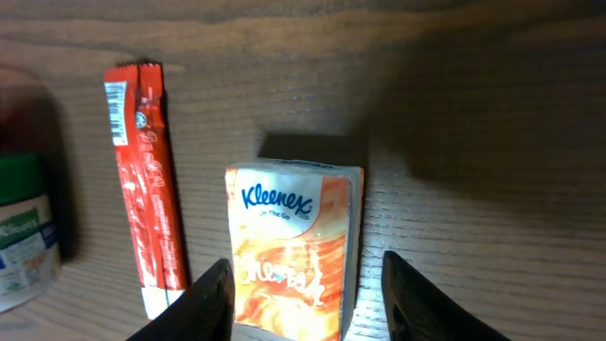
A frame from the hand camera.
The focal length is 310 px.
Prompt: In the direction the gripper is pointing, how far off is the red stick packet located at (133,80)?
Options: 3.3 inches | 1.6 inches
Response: 3.3 inches

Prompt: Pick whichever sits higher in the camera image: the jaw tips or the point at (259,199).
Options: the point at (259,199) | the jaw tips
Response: the point at (259,199)

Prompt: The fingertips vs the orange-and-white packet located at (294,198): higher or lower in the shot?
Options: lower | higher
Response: lower

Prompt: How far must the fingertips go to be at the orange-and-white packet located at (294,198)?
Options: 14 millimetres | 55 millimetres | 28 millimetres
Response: 28 millimetres

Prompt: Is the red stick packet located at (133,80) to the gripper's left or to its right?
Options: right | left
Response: left

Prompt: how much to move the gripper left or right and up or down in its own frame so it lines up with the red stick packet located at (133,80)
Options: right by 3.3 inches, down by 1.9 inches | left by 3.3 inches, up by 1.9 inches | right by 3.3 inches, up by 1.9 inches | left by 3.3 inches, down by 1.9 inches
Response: left by 3.3 inches, up by 1.9 inches

